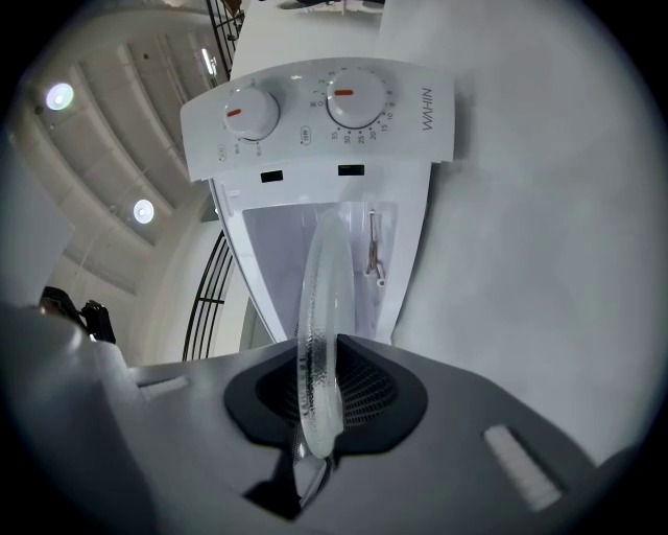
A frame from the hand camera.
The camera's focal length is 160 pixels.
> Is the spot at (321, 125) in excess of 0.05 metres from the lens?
yes
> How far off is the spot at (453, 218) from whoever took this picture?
0.139 metres
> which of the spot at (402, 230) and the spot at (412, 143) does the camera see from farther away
the spot at (402, 230)
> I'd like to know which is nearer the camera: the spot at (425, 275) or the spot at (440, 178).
the spot at (440, 178)
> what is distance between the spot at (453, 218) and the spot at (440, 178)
0.052 metres
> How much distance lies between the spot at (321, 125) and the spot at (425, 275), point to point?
0.207 metres
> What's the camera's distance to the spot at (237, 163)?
0.105 metres
